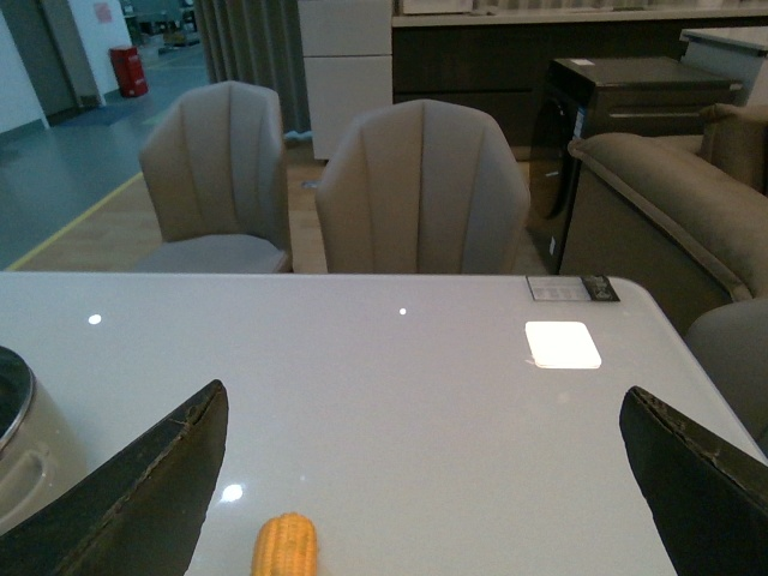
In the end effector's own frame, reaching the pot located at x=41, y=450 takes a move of 28.8 cm to the left, 23.4 cm down and 19.2 cm forward.
